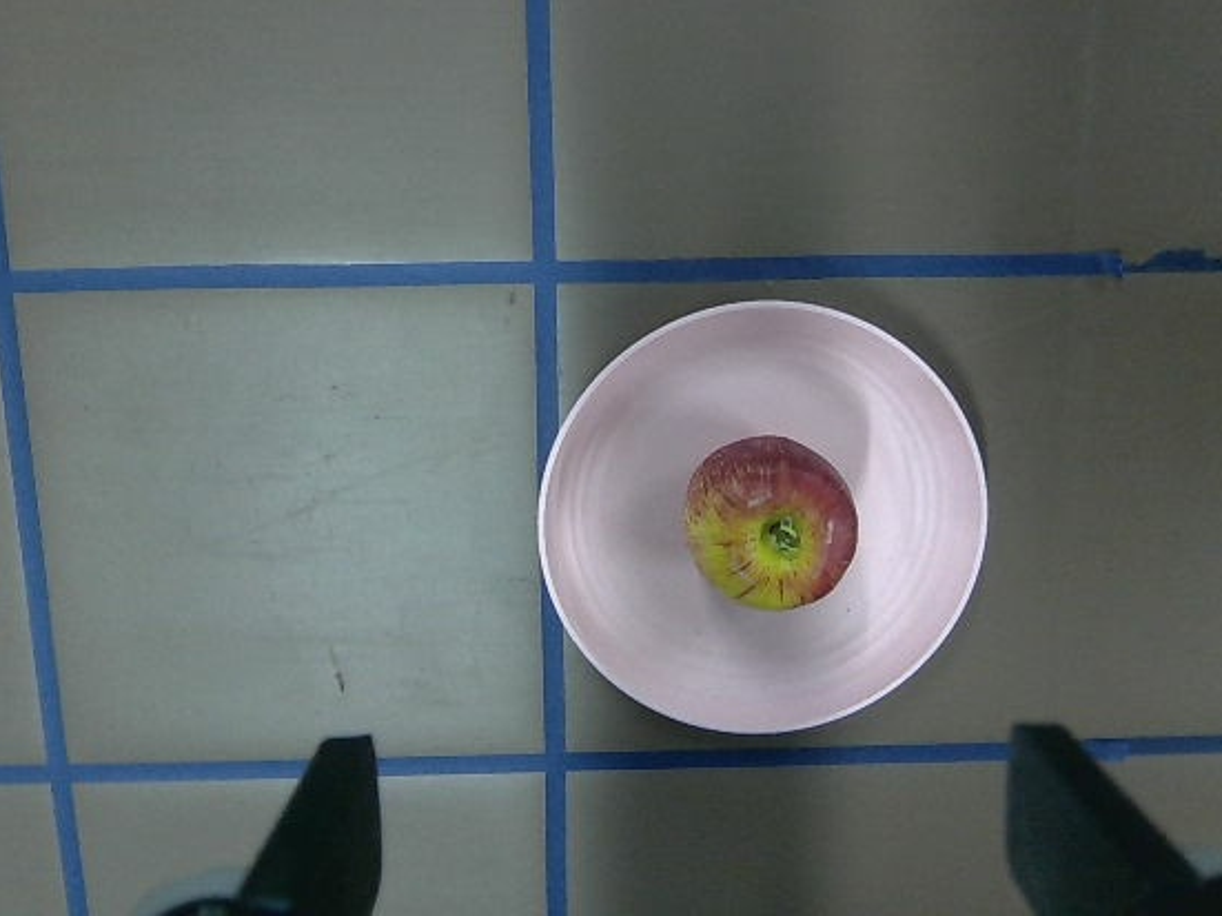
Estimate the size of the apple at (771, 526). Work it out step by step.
Physical span ≈ 7.0 cm
Endpoints: (771, 435), (771, 608)
Apparent span = 608 - 435 = 173 px
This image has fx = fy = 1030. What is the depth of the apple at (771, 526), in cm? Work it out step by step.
Depth = focal length * physical span / apparent span = 1030 * 7.0 / 173 = 41.7 cm
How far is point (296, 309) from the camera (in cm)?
46.1
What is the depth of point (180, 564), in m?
0.482
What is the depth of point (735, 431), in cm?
47.1
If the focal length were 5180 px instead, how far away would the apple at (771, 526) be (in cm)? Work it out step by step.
Depth = focal length * physical span / apparent span = 5180 * 7.0 / 173 = 209.6 cm
